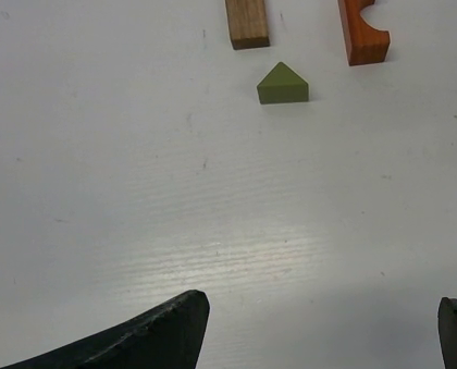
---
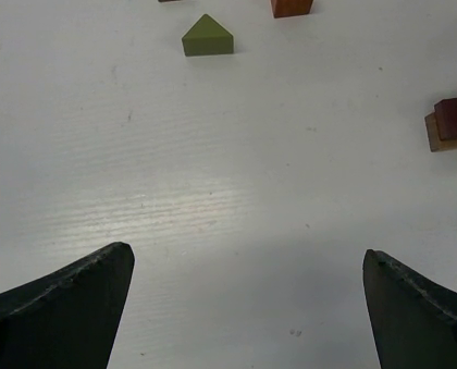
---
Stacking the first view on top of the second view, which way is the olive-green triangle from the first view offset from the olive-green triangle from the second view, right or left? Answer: right
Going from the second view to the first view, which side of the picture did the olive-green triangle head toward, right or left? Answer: right
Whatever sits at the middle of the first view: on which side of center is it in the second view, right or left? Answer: left
